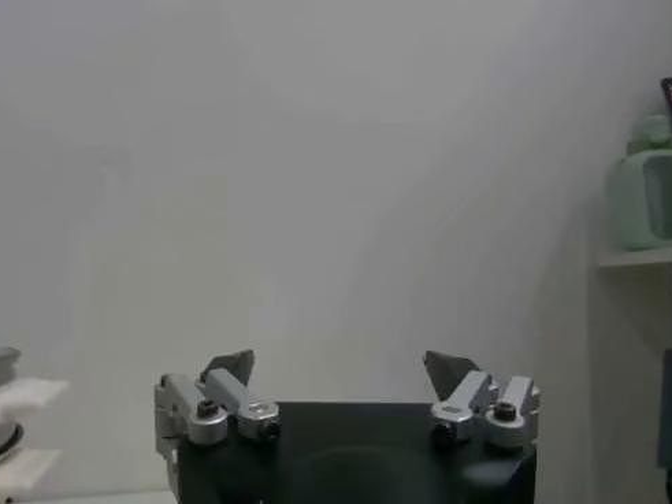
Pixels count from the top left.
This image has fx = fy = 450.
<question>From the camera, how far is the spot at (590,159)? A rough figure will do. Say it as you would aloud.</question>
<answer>sixty-five centimetres</answer>
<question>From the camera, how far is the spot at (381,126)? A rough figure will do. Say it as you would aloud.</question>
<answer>sixty-three centimetres</answer>
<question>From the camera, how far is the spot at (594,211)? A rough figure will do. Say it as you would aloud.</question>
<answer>sixty-four centimetres</answer>
